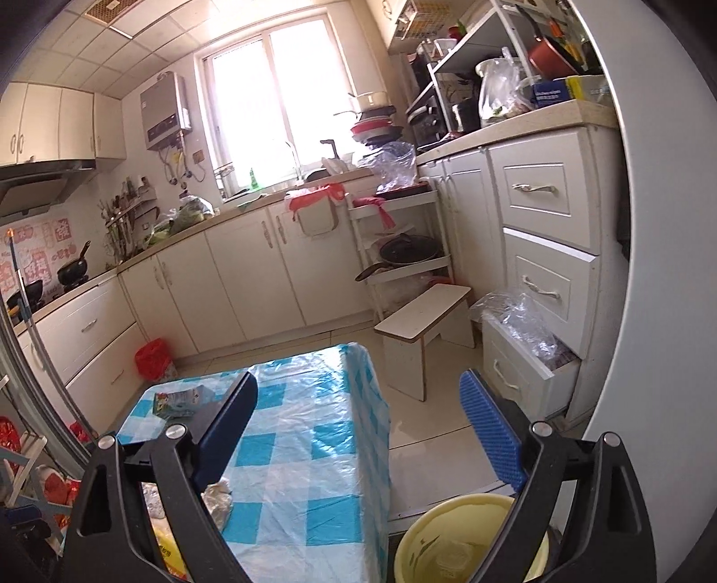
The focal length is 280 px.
Query: Depth difference? the spot at (x=308, y=149) vs. the spot at (x=495, y=358). Report lengths in centimeters.
Result: Around 94.4 centimeters.
Query: Depth difference? the spot at (x=267, y=226) vs. the spot at (x=495, y=142). Report lengths in centimeters.
Result: Around 73.3 centimeters.
Query: Depth difference? the spot at (x=355, y=201) vs. the spot at (x=519, y=277). Report lengths in centimeters.
Result: Around 42.5 centimeters.
Query: At what distance from the camera does the spot at (x=502, y=475) appear in centimeters?
Result: Around 6.5 centimeters.
Query: need distance the spot at (x=502, y=475) to the spot at (x=267, y=226)
Report lengths in centimeters.
Result: Around 135.6 centimeters.
